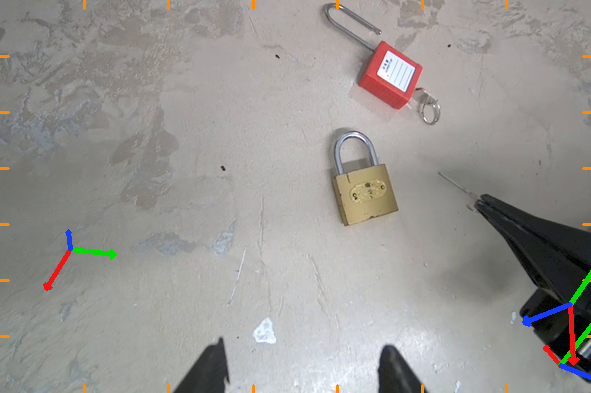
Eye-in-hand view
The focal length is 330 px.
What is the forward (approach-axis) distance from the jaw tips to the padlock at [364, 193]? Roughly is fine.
17 cm
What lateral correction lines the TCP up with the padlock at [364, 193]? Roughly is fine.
right 5 cm
